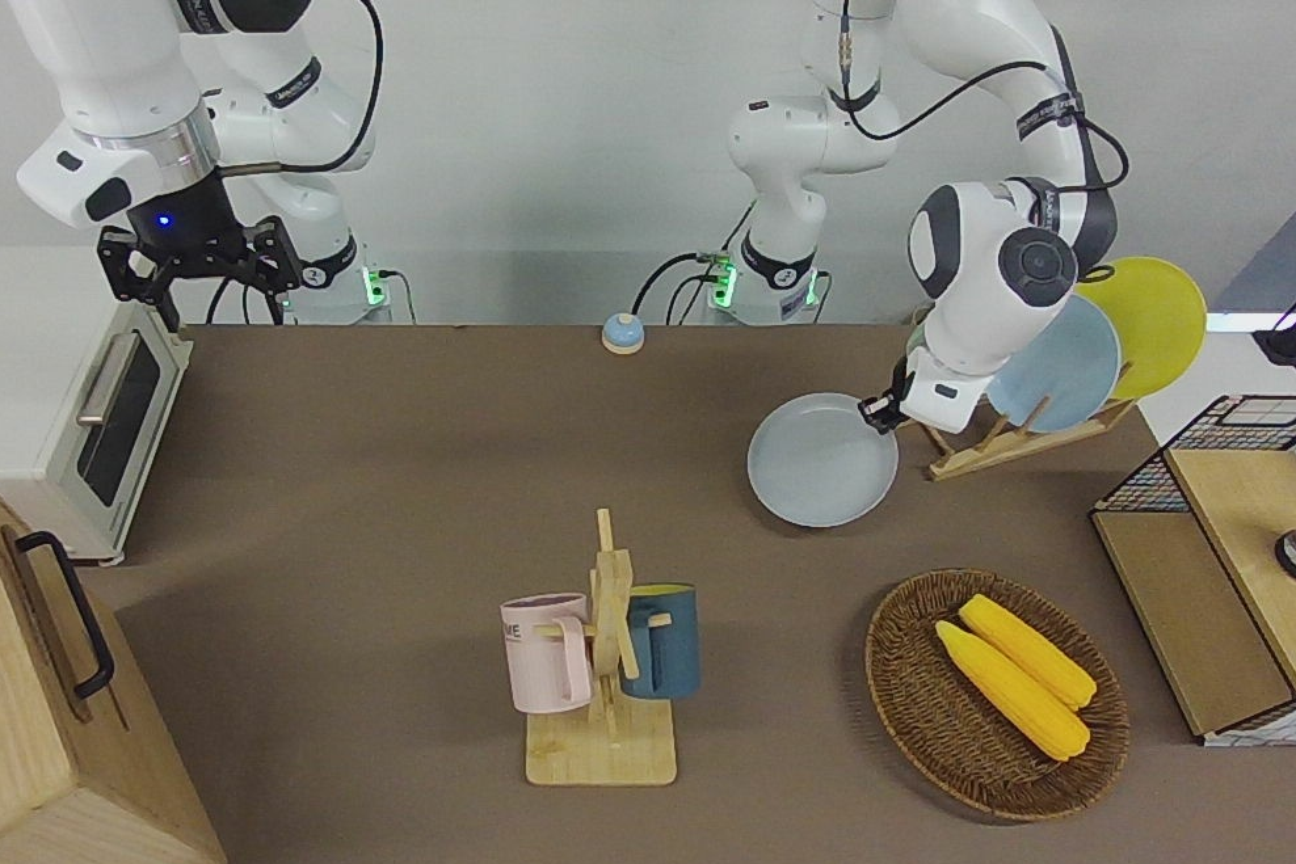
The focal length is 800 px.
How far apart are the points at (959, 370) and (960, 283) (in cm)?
9.2
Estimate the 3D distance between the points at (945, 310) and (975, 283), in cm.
5.6
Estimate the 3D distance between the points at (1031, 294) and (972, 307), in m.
0.051
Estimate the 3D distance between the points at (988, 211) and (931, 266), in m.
0.065
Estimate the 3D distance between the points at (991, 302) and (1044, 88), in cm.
24.7
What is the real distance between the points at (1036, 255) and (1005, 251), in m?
0.026
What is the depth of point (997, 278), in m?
0.705
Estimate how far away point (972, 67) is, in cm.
80.0
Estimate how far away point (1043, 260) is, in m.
0.698
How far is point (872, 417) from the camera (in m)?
0.939
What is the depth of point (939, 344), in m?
0.799
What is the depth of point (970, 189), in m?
0.766
